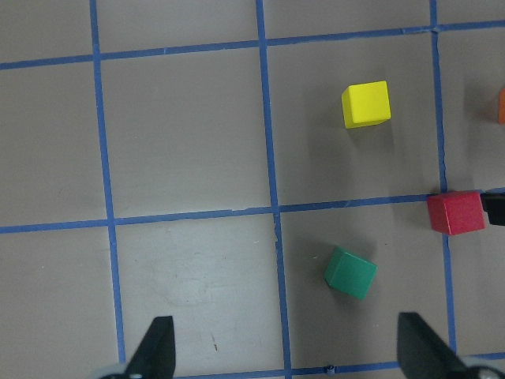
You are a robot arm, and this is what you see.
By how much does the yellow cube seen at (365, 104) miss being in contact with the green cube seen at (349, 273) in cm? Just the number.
15.9
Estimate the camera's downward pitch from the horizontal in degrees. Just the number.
88
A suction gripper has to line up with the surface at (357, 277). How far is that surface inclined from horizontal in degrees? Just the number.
0
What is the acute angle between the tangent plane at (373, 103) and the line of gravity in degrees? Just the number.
90
